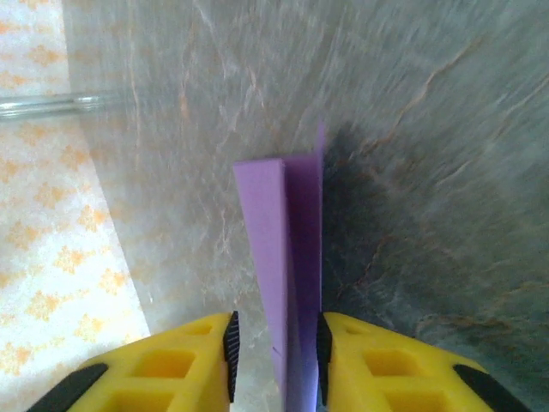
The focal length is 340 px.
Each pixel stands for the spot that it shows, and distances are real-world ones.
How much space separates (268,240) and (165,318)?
1.202 ft

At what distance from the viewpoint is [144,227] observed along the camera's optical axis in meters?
0.41

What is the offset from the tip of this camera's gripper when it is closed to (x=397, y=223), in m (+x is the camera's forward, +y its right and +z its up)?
(0.005, 0.035, 0.029)

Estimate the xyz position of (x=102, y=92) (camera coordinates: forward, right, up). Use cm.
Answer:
(41.2, -21.7, 13.7)

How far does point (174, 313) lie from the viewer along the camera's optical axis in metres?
0.40

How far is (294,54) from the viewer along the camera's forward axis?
0.12m

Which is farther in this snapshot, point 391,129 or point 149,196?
point 149,196

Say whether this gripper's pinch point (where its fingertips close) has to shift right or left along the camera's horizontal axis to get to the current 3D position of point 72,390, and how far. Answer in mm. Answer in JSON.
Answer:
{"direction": "left", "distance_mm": 36}

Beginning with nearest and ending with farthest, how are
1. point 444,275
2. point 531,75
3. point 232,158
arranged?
point 531,75, point 444,275, point 232,158

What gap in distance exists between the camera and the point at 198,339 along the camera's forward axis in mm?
74

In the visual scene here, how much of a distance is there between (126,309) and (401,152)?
73.4 cm

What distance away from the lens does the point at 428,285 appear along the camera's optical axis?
0.310ft

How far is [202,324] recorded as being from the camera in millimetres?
82

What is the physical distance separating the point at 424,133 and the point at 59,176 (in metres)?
0.79

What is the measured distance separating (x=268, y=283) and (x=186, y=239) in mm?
129

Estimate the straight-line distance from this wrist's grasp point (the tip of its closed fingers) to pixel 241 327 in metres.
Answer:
0.14

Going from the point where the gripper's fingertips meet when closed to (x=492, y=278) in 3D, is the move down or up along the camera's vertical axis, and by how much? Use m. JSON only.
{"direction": "up", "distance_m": 0.017}

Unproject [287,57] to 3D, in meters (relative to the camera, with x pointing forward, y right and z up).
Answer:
(0.118, 0.003, 0.051)

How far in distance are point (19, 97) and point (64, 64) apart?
137 mm

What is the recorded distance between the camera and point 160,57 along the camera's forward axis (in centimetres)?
21.9

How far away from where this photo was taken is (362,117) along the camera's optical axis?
3.87 inches

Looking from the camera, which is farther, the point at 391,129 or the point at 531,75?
the point at 391,129

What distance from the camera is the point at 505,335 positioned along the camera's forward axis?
80mm

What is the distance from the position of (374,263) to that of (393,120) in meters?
0.05

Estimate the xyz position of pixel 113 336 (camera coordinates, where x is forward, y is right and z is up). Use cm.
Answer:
(67.0, -33.1, -26.9)

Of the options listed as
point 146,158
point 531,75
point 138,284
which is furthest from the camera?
point 138,284
